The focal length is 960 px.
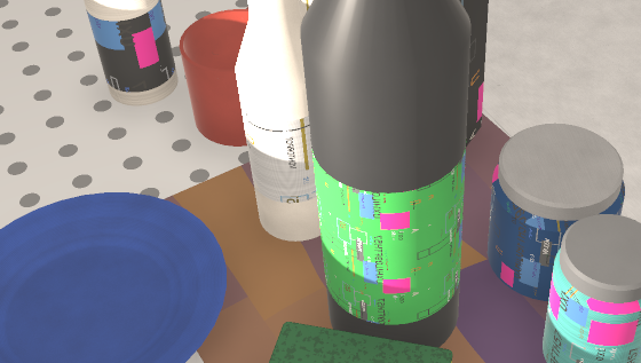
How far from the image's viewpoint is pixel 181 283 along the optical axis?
67.2 cm

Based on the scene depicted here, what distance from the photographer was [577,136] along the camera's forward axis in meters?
0.62

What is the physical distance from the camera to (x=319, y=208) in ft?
1.86

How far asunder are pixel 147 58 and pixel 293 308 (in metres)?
0.27

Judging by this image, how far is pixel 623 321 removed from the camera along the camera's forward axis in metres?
0.54

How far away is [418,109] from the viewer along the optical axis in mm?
475

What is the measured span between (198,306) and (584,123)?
4.298 ft

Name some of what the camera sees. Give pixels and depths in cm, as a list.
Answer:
- bottle [388, 124]: 47.9 cm
- jar [547, 199]: 58.4 cm

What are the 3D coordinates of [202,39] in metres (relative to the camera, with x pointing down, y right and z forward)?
(-0.117, -0.097, 0.791)

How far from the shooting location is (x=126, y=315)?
2.168 ft

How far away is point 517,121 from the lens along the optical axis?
1.82 metres

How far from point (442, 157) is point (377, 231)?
0.06 metres

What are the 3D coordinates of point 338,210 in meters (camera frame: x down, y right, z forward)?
(0.016, 0.010, 0.540)

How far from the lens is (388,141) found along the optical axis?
0.49 m
